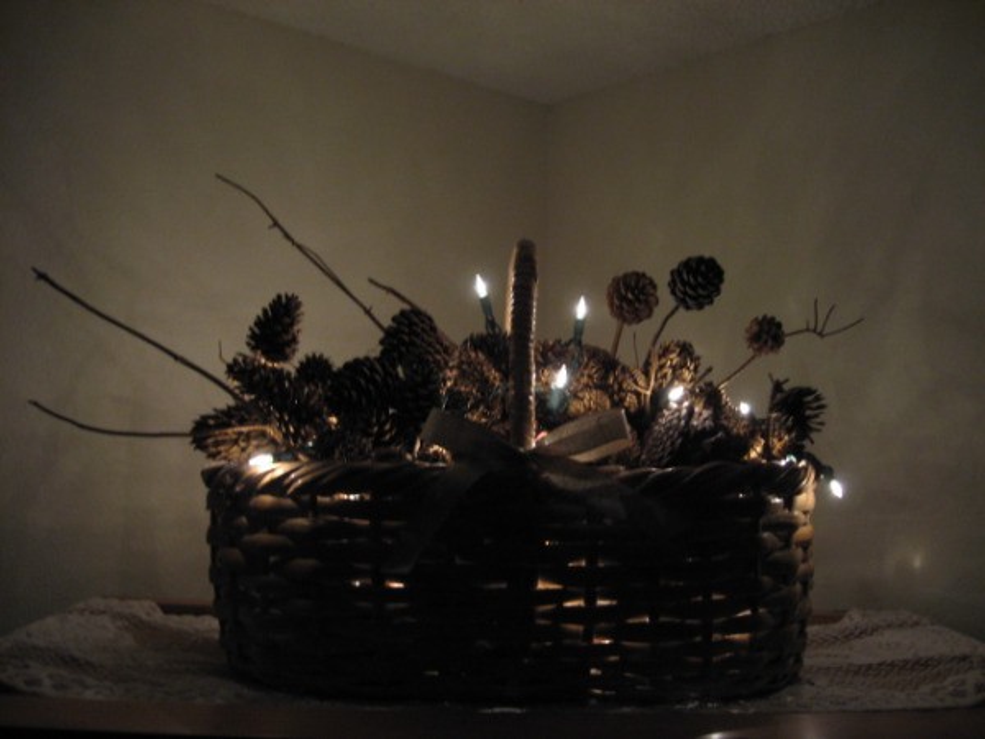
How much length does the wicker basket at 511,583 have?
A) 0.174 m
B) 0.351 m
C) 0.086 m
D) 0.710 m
B) 0.351 m
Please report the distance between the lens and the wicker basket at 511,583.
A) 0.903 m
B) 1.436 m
A) 0.903 m
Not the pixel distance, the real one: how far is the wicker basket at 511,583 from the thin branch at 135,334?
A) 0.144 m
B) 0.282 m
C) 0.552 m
B) 0.282 m
